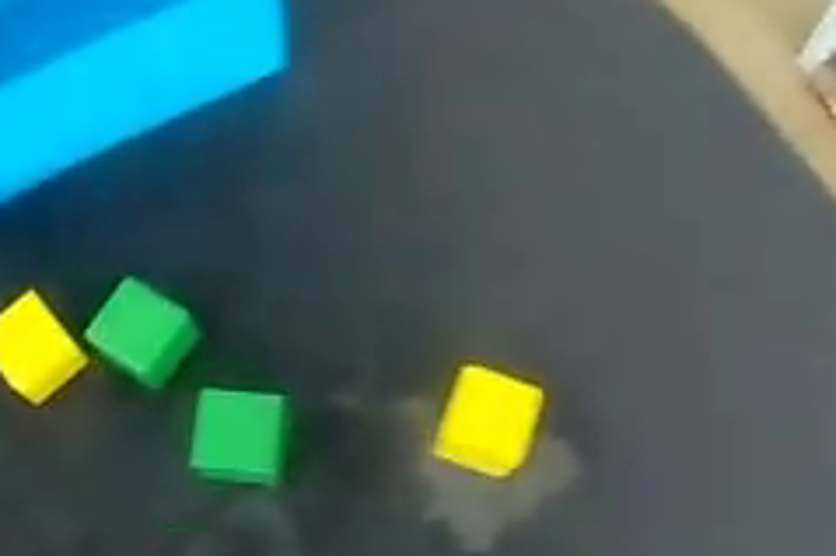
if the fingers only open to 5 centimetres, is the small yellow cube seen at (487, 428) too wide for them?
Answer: nope
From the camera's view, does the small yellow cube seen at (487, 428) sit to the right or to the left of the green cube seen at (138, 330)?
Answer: right
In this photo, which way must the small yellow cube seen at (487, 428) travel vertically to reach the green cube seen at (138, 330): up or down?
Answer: up
